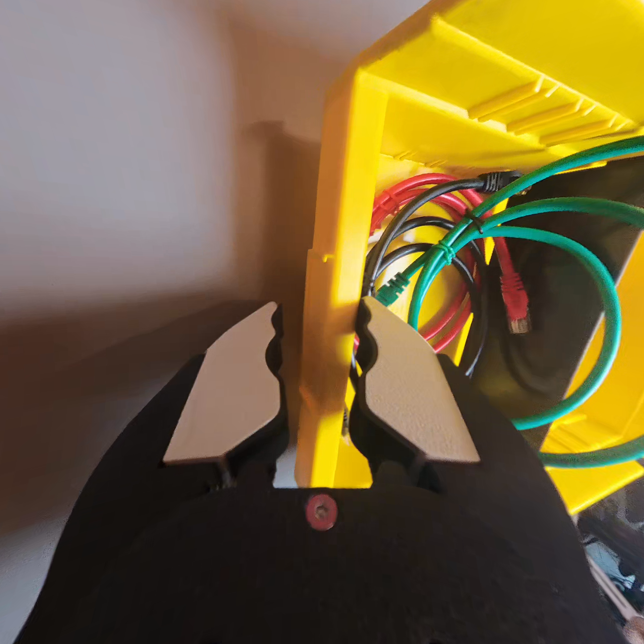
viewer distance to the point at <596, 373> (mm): 140
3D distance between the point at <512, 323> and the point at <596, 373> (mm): 48
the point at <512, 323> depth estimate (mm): 177
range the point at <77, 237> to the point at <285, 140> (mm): 103
